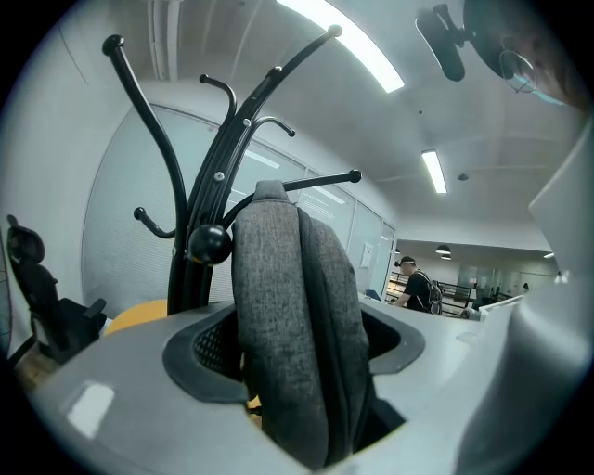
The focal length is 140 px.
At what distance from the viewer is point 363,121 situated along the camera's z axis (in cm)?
163.1

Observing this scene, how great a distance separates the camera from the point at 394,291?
13.323ft

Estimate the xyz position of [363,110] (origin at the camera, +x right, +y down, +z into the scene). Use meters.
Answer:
(0.915, -1.750, 1.480)

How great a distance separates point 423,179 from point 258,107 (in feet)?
10.238

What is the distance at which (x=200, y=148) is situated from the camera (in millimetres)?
1030

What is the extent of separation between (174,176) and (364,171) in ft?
9.215

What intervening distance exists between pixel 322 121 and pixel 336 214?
143.1 cm

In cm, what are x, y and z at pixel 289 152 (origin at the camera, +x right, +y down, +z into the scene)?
(-10.9, -96.1, 149.6)

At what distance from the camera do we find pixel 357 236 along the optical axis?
7.449 ft

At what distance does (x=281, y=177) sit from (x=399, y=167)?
2210 millimetres

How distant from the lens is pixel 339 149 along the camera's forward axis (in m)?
1.928

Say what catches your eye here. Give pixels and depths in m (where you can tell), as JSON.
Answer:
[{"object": "backpack", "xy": [288, 325]}, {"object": "coat rack", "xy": [213, 186], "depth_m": 0.144}, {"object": "person", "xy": [418, 287]}]

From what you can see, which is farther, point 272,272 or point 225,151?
point 225,151

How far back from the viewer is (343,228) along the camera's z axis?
81.11 inches

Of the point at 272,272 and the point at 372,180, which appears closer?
the point at 272,272

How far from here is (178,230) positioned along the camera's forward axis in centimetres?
12.8

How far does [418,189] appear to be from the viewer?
7.494 ft

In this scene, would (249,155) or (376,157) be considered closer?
(249,155)
